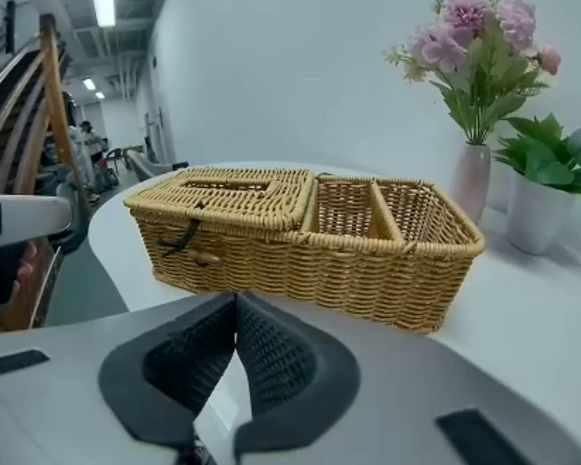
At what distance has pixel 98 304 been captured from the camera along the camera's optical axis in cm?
101.6

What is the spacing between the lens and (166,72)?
1.69 metres

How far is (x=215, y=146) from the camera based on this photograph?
1.25 meters

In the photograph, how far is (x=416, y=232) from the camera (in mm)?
248

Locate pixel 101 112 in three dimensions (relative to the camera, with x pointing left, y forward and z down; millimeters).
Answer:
(3636, 2680, -2249)

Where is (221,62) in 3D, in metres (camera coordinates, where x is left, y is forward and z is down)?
(0.324, 0.853, -0.879)

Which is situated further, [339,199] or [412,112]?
[412,112]

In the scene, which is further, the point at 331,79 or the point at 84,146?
the point at 84,146

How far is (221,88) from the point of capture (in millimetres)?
942

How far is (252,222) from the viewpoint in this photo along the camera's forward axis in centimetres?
15.0

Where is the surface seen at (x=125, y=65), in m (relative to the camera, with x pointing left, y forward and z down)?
(2.921, 2.377, -3.005)

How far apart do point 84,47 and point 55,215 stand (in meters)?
4.51

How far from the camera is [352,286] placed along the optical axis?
16.9cm

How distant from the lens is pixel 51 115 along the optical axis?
1.14 meters

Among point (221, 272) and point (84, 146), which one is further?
point (84, 146)

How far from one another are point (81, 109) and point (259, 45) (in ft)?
14.99

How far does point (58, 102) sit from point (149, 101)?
1936mm

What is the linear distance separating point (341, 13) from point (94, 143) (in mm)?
4473

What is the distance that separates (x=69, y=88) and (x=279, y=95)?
483.1 cm

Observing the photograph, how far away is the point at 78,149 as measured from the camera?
1868 millimetres

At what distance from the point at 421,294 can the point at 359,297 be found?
48mm

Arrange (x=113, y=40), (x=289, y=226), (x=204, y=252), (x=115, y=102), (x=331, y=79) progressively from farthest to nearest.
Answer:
(x=115, y=102), (x=113, y=40), (x=331, y=79), (x=204, y=252), (x=289, y=226)

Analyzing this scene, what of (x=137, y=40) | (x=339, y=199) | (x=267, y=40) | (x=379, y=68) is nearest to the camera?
(x=339, y=199)
